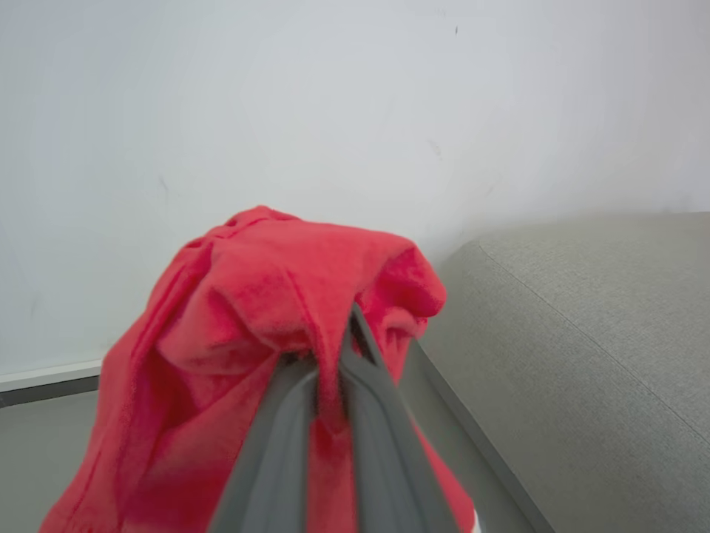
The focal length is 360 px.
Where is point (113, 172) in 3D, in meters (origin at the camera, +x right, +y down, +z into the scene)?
(-0.308, -0.121, 0.436)

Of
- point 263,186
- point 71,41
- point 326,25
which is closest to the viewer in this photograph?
point 71,41

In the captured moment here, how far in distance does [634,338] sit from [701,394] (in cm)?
8.1

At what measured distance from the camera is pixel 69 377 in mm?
550

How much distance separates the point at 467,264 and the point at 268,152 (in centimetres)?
35.5

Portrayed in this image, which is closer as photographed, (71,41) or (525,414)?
(71,41)

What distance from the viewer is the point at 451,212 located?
73.7cm

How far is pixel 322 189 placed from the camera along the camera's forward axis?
1.912ft

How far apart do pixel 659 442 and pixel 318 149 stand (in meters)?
0.532

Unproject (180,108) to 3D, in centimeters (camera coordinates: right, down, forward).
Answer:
(-21.5, -19.6, 43.4)

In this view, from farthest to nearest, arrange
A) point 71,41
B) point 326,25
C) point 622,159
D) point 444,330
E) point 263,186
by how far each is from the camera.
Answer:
point 622,159 > point 444,330 > point 263,186 > point 326,25 > point 71,41

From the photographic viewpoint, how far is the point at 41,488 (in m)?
0.451

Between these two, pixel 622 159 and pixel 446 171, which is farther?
pixel 622 159

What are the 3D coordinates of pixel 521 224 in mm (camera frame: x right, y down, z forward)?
(372, -93, 852)

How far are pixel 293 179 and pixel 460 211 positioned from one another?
35.9 cm

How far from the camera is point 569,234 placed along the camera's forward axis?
2.002 ft

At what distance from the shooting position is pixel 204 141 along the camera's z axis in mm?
467

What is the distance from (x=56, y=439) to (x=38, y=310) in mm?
216

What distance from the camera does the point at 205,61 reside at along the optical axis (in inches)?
16.53

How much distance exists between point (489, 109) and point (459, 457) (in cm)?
59.3

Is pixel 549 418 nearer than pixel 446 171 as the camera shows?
Yes

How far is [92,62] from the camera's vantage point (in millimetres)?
370

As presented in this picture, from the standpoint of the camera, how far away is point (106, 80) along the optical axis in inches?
15.12
